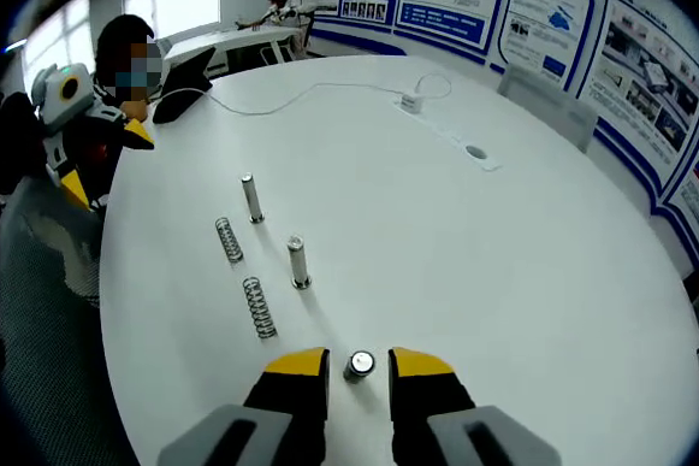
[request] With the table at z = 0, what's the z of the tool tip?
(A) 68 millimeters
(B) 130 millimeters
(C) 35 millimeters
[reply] A
